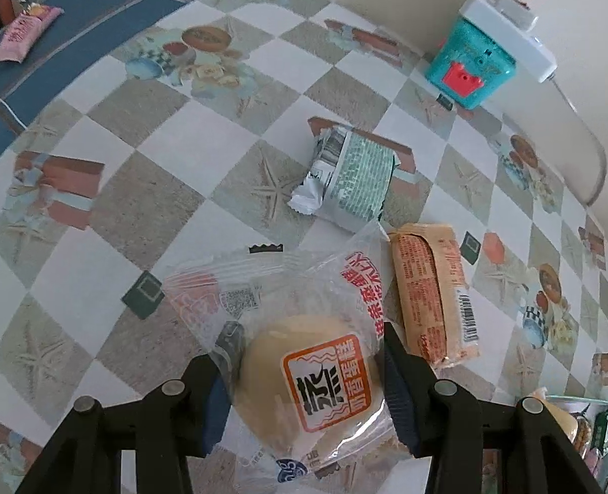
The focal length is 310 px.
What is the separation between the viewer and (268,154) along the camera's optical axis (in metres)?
0.211

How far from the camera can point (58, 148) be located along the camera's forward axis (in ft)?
0.557

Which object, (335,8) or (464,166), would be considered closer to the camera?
(464,166)

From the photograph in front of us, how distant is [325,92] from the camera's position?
245 mm

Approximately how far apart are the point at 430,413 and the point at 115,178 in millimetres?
214

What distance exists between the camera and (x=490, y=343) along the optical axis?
21.1cm

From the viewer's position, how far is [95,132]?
0.182 metres

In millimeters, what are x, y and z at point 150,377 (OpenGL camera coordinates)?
(-87, -73, -148)

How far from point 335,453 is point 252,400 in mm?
36

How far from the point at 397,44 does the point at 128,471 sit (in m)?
0.477

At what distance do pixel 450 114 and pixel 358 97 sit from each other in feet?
0.373

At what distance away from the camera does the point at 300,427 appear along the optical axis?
8.7 centimetres

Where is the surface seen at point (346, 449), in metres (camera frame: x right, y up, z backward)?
(0.015, -0.073, -0.094)

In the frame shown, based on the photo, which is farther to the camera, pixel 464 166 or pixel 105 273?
pixel 464 166

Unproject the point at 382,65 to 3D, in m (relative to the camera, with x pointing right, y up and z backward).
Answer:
(0.084, 0.196, -0.284)

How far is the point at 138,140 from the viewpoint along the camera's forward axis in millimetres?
189

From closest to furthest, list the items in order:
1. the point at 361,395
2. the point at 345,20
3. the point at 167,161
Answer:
the point at 361,395 → the point at 167,161 → the point at 345,20

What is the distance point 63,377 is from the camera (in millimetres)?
131

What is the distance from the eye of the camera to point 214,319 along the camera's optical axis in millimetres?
96

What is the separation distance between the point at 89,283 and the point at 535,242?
1.298ft

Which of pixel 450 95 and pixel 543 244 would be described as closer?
pixel 543 244

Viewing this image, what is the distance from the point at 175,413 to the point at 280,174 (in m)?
0.169

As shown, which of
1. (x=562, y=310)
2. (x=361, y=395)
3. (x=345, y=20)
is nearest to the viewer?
(x=361, y=395)
